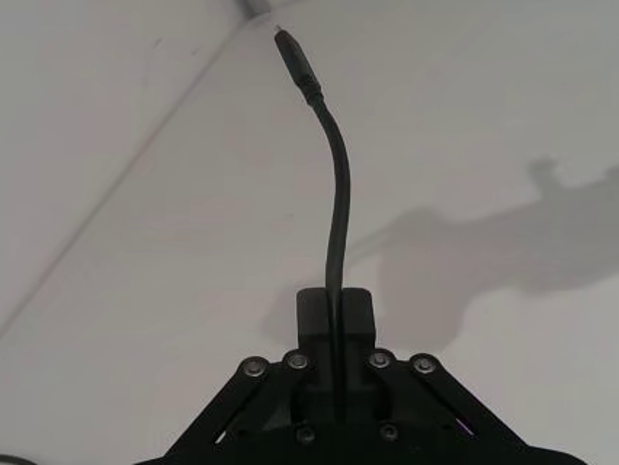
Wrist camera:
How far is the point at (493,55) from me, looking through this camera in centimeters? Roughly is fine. 49 cm
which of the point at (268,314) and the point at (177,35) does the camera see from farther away the point at (177,35)
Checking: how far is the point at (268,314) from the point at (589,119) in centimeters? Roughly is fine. 25 cm
